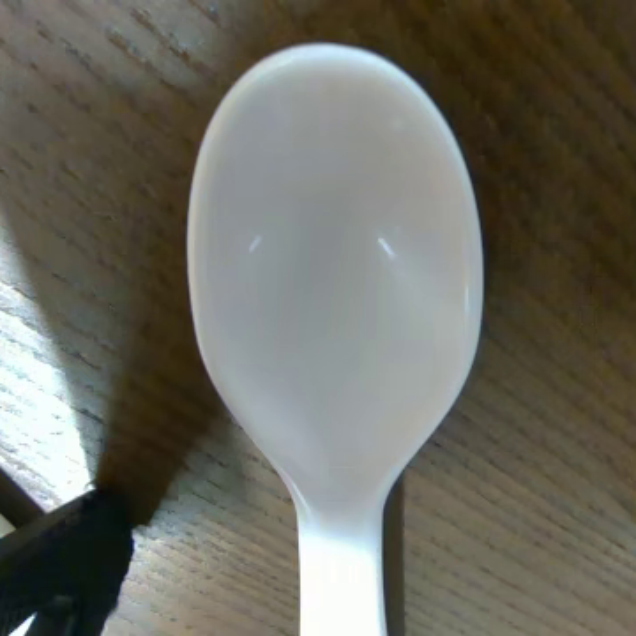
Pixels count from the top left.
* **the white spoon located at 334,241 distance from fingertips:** 5.1 cm
